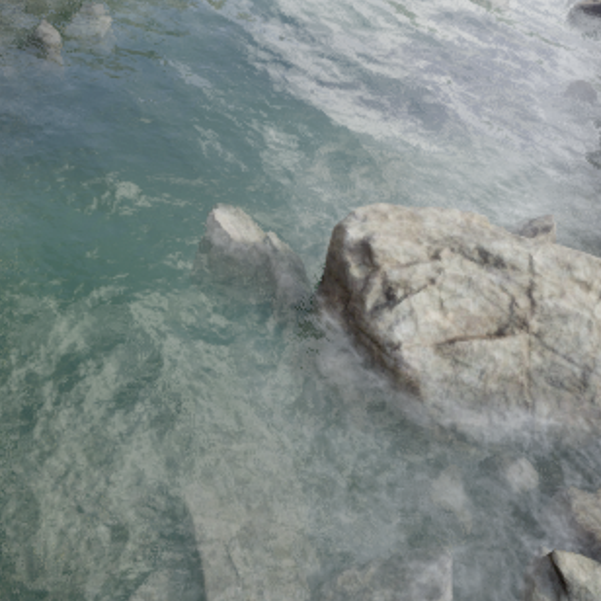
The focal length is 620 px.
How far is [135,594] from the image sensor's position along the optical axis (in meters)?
9.40

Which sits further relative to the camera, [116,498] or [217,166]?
[217,166]

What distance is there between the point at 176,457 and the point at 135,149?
903 cm

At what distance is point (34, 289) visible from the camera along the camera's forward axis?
492 inches

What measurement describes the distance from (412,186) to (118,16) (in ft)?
37.1

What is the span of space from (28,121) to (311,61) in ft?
38.6

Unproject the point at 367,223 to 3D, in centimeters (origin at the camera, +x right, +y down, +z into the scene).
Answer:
(120, -151, 1231)

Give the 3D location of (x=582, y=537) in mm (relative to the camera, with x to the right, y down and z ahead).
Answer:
(4436, 3809, 11212)

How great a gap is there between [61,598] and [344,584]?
14.3 ft

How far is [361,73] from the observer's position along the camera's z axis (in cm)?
2402

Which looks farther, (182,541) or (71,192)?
(71,192)

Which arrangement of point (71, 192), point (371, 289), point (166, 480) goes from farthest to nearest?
point (71, 192)
point (371, 289)
point (166, 480)

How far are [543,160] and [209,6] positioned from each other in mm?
13100

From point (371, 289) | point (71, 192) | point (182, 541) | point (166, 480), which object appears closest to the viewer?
point (182, 541)

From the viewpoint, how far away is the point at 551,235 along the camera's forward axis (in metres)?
16.5

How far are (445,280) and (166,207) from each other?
7.17m

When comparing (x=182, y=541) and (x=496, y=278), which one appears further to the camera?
(x=496, y=278)

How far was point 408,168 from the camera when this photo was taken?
809 inches

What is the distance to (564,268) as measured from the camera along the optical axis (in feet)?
43.2

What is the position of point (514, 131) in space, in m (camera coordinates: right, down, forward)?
(7.26, -5.99, 23.15)

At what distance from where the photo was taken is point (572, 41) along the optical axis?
29.7 m

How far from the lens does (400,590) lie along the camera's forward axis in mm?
10162

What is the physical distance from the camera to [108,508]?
1024 centimetres
